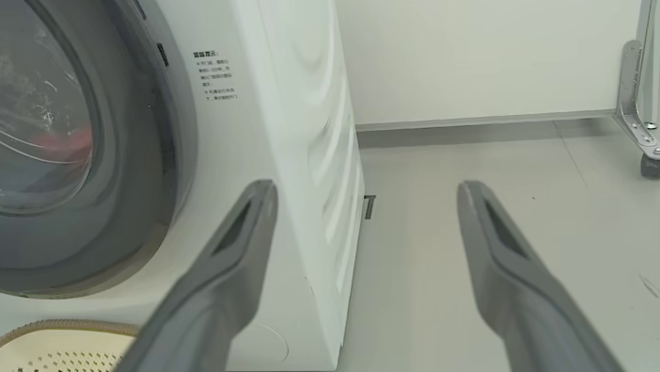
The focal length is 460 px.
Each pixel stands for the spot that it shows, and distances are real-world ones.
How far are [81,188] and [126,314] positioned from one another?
0.19 meters

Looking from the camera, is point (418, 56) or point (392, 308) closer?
point (392, 308)

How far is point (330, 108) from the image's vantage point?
0.69 metres

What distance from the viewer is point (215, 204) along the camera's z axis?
47.4 cm

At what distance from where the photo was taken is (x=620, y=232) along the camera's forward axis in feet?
2.50

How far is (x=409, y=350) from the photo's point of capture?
0.64 m

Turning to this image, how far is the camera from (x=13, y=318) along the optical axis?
621 mm

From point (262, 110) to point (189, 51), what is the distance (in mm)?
77

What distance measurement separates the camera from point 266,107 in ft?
1.36

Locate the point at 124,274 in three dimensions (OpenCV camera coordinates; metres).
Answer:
(-0.214, 0.091, 0.482)

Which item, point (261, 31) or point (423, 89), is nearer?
point (261, 31)

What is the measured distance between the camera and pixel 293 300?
53.3 cm

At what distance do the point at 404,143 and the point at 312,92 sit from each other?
23.65 inches

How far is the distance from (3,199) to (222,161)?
0.27m

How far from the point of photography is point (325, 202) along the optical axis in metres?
0.60

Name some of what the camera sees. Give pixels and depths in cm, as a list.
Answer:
- door [143, 125]: 38.4 cm

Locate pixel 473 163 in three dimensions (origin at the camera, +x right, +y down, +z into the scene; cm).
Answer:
(32.4, -5.3, 102.1)

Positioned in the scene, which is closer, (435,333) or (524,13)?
(435,333)
